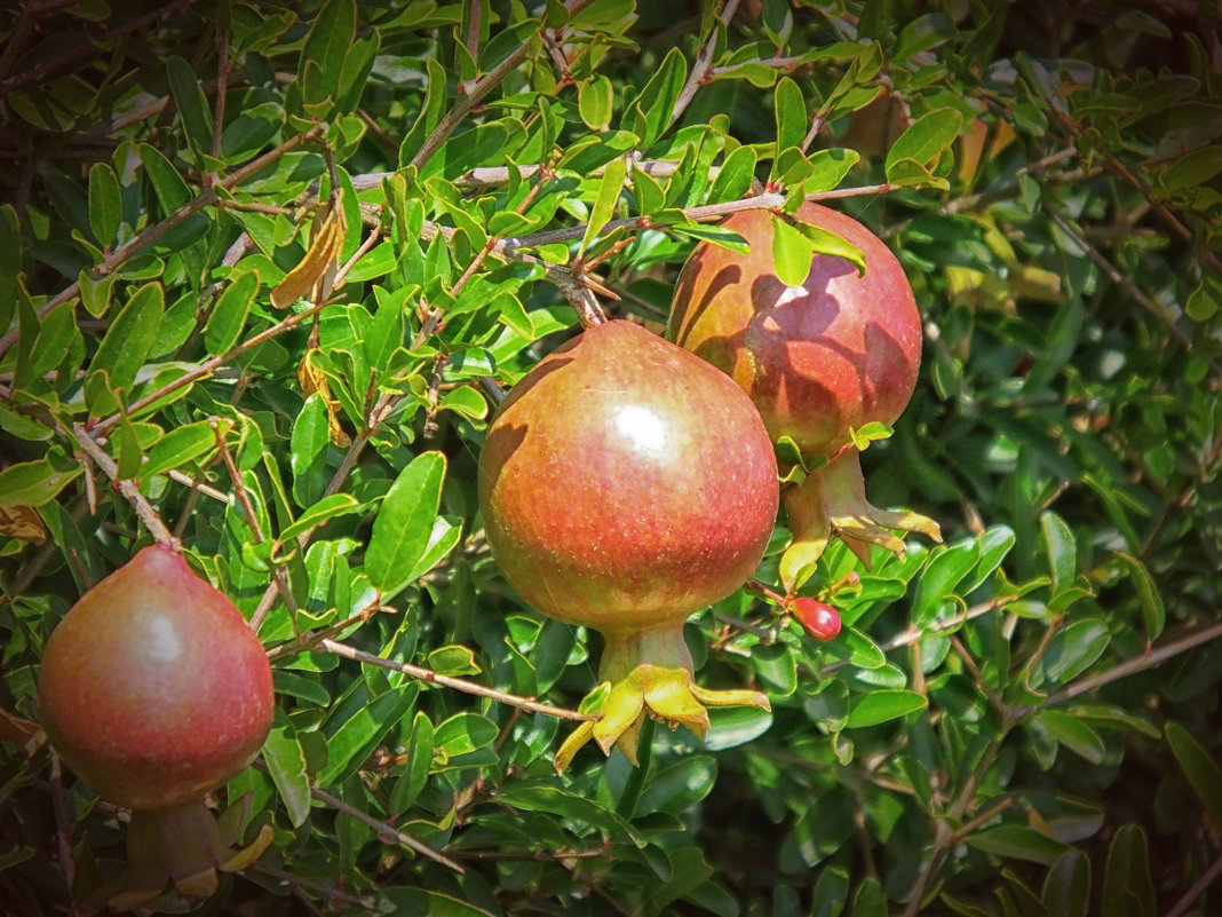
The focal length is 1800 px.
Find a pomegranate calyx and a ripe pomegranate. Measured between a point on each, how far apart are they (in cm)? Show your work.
Pomegranate calyx: pixel (650, 702), depth ≈ 42.7 cm
Ripe pomegranate: pixel (629, 511), depth ≈ 39.8 cm
Offset in the image plane ≈ 4.6 cm
Depth offset = 42.7 - 39.8 = 2.9 cm
Total distance = √(offset in the image plane² + depth offset²) = √(4.6² + 2.9²) = 5.4 cm
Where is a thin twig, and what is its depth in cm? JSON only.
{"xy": [454, 681], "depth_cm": 44.2}
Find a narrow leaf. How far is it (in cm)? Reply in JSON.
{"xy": [405, 523], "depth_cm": 43.3}
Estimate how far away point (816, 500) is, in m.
0.47
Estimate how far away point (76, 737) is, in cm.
36.2
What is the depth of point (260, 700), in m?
0.38
